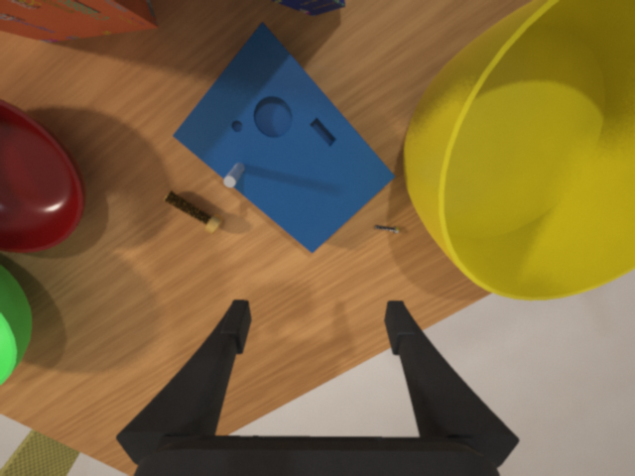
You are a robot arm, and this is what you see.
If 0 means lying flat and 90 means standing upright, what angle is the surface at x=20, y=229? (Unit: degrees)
51°

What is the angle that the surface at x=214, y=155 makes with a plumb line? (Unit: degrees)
90°

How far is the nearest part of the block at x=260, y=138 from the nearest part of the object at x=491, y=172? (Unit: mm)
11 mm

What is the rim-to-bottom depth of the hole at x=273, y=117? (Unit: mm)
8 mm

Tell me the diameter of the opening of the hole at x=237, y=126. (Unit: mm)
8 mm

